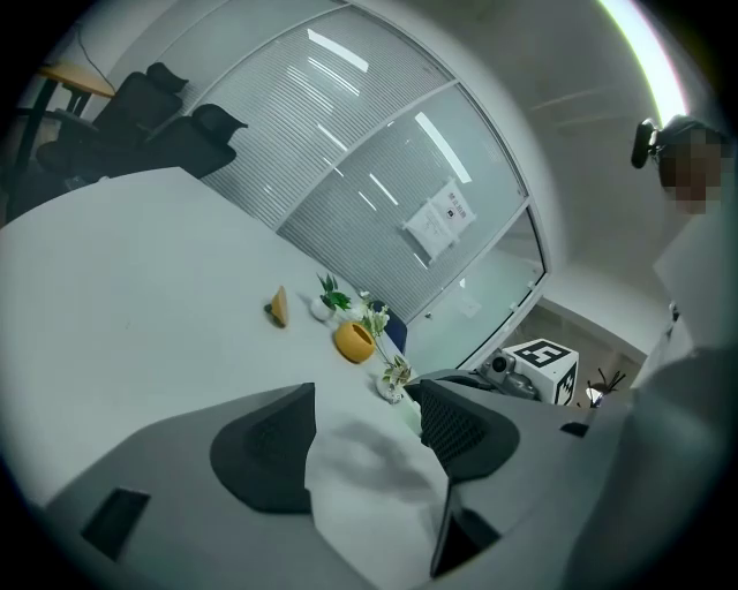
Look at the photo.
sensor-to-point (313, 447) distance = 6.1 in.
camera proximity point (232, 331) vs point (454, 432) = Point (454, 432).
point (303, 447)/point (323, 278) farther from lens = Point (323, 278).
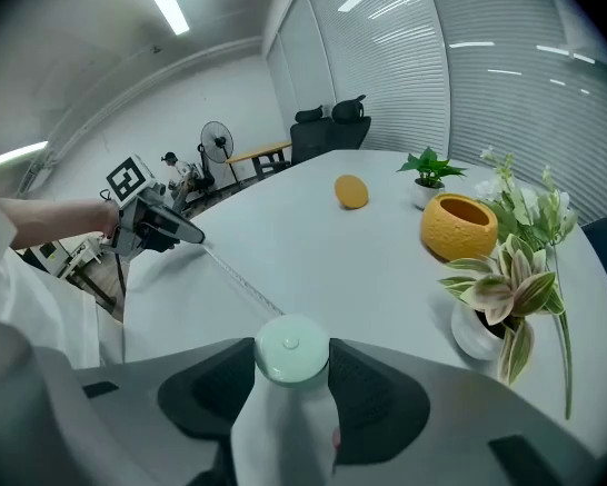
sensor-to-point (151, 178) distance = 7.8 in.
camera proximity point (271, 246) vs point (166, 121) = Point (271, 246).
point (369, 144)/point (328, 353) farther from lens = Point (369, 144).
